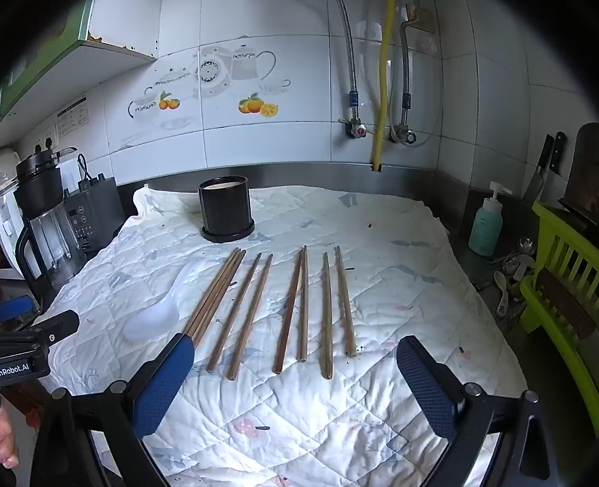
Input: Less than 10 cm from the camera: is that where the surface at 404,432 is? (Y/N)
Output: N
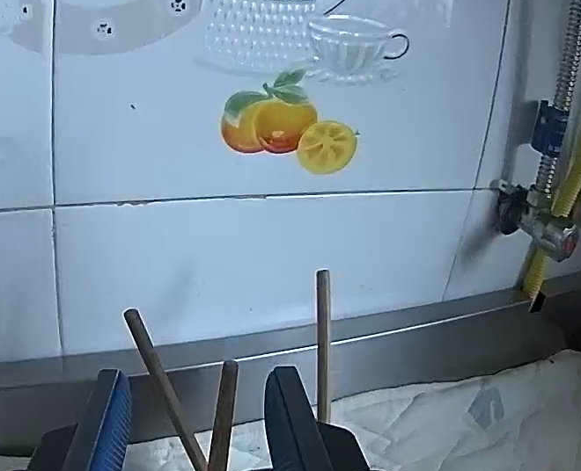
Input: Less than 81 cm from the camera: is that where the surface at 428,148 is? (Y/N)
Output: Y
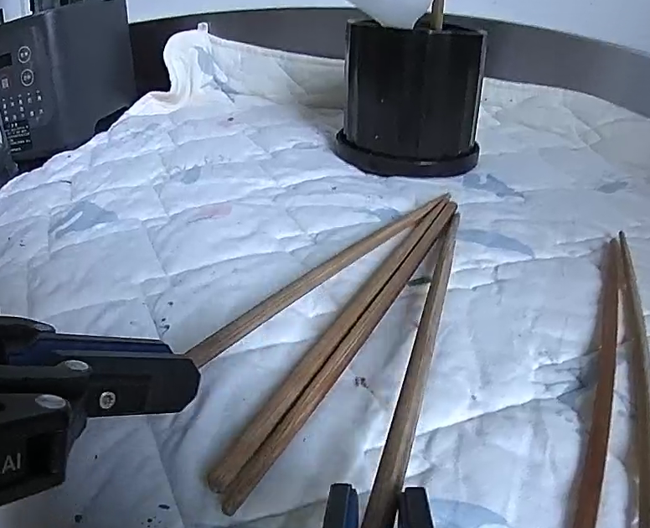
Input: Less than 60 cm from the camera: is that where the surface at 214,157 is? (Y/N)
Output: Y
